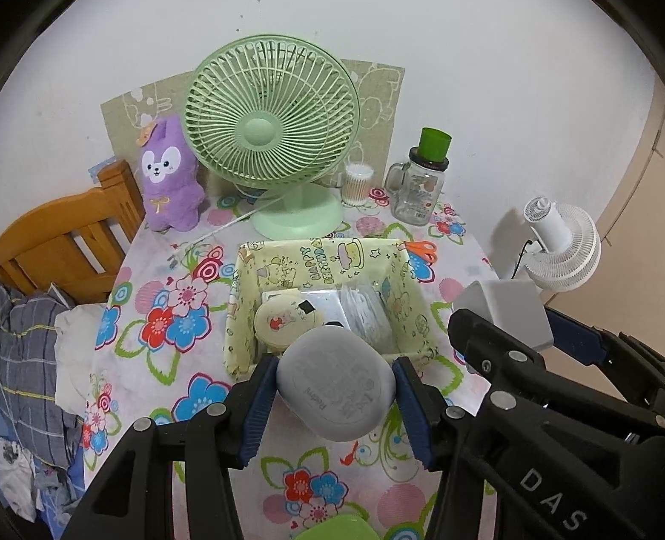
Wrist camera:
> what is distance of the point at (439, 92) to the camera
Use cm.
41.0
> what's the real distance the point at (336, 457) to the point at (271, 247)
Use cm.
24.7
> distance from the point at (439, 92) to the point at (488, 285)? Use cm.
50.7
